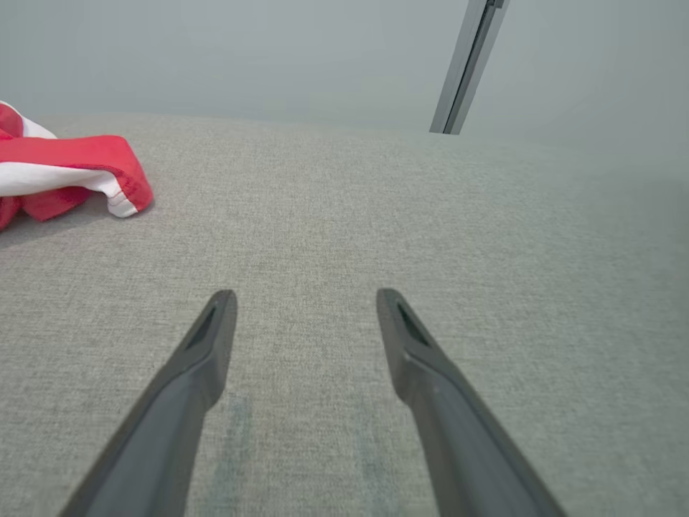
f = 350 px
The surface at [517, 291] is at a depth of 20 cm.
For the surface at [510, 155] versus the surface at [106, 377], the deeper object is the surface at [510, 155].
The distance from the camera to the surface at [144, 148] is 28 cm.
